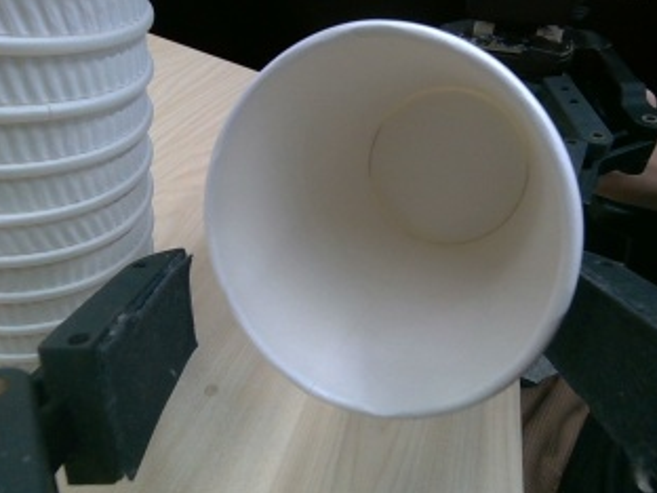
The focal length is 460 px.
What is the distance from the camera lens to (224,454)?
0.629 ft

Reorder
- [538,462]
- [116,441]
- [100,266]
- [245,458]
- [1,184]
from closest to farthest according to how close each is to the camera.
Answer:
[116,441]
[1,184]
[100,266]
[245,458]
[538,462]

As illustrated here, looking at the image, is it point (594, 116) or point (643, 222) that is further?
point (643, 222)

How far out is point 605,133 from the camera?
15.1cm

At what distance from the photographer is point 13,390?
61mm

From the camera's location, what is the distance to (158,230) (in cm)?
28.6

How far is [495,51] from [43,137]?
0.173 metres

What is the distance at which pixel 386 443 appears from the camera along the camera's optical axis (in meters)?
0.214

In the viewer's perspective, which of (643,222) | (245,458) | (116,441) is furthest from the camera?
(643,222)

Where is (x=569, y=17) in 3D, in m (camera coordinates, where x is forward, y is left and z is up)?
(0.183, -0.096, 0.092)

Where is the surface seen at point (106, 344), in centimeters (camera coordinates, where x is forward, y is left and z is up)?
(6.5, 3.2, -1.4)

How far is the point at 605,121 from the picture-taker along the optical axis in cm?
16.8

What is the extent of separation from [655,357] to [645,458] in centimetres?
1.4

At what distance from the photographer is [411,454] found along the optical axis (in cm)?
21.2

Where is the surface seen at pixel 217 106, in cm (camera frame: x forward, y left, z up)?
(44.5, 10.9, 13.7)

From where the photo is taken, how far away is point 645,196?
31.1 centimetres

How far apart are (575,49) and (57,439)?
0.218 m

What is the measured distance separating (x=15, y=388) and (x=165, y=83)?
0.454 metres

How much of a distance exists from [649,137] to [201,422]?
20.5 centimetres

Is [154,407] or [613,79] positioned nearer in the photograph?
[154,407]

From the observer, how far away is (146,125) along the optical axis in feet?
0.462

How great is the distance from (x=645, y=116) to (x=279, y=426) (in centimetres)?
18.9
